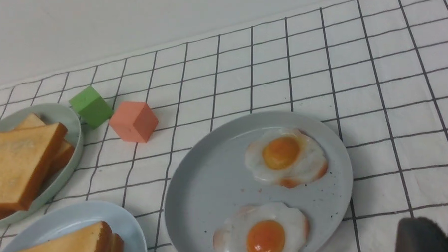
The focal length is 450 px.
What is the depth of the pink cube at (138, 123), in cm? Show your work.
Actual size ≈ 4.9 cm
Edge pixels: (116, 110), (152, 132)
Apparent size = √((152 − 116)² + (132 − 110)²) = 42 px
Depth = focal length × actual size / apparent size = 450 × 4.9 / 42 = 52.5 cm
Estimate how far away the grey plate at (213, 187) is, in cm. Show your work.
Actual size ≈ 18.4 cm
Edge pixels: (165, 217), (352, 172)
Apparent size = √((352 − 165)² + (217 − 172)²) = 192 px
Depth = focal length × actual size / apparent size = 450 × 18.4 / 192 = 43.1 cm
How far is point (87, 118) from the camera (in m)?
0.57
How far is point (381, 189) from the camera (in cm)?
40.7
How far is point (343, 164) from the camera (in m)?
0.43
